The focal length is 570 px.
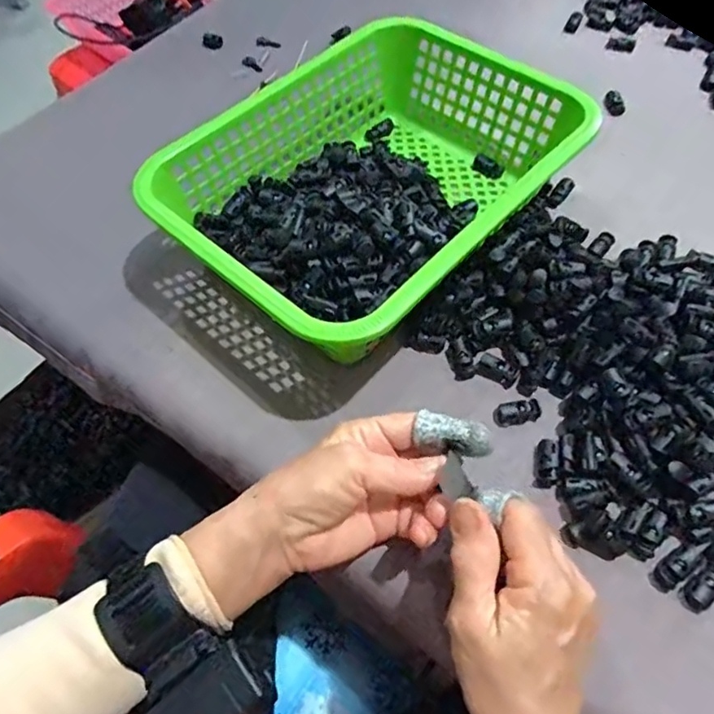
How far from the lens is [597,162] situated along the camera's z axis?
50.5 cm

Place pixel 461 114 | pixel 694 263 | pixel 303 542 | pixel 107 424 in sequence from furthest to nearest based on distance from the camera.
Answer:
pixel 107 424, pixel 461 114, pixel 694 263, pixel 303 542

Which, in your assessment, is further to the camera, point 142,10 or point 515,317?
point 142,10

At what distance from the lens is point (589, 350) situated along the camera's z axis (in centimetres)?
37.9

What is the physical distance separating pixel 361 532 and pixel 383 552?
0.027 meters

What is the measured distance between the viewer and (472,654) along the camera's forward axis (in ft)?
0.836

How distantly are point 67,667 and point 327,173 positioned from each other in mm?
369

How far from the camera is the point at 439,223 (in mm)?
418

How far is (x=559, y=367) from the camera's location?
382 millimetres

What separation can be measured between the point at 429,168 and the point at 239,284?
21.6 cm

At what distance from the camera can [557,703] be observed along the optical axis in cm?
25.0

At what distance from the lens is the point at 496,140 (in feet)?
1.603

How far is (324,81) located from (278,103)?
5.1cm

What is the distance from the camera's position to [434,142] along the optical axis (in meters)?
0.519

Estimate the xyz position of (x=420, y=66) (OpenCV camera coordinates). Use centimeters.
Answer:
(5.6, -25.8, 50.4)

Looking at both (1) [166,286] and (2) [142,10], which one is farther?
(2) [142,10]

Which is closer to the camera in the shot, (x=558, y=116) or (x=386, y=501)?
(x=386, y=501)

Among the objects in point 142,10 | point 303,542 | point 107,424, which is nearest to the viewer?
point 303,542

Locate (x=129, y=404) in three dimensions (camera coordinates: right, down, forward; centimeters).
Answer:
(-16.3, 3.4, 40.6)

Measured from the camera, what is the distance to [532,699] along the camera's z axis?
244mm

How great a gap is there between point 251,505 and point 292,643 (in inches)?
8.10

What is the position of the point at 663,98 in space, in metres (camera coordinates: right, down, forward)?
(0.295, -0.250, 0.546)

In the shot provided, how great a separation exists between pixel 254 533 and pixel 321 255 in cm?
18.7
